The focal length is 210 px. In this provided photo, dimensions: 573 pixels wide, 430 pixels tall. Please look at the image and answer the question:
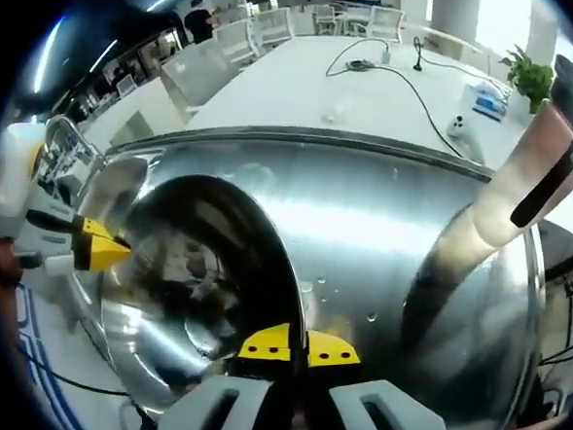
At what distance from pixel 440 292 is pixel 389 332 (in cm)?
6.6

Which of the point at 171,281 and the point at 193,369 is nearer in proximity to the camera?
the point at 193,369

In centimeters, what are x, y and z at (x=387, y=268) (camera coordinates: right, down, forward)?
(9.6, 5.1, 17.6)

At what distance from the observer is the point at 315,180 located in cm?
24.6

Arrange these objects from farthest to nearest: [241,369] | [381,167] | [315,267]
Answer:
[381,167]
[315,267]
[241,369]

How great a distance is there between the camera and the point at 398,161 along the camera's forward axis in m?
0.239

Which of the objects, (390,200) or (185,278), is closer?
(185,278)

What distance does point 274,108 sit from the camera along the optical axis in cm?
43.8

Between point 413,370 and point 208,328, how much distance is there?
0.623 ft

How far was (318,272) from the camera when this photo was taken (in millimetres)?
189

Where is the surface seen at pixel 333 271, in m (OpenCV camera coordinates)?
(0.044, 0.054, 0.186)

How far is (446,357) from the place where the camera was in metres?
0.114

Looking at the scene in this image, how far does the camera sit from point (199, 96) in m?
0.987

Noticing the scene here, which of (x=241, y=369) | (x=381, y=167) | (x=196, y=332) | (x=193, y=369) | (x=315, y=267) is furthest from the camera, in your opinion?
(x=381, y=167)

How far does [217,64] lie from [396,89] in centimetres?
113.8

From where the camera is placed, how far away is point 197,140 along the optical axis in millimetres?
354

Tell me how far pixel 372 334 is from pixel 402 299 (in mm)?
43

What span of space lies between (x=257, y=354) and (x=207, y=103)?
2.199ft

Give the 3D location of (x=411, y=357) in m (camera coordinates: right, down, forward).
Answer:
(0.110, 0.127, 0.126)

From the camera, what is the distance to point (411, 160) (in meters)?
0.237

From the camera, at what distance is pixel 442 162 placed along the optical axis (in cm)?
22.0

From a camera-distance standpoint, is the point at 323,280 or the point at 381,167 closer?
the point at 323,280

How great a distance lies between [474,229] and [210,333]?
0.306 metres
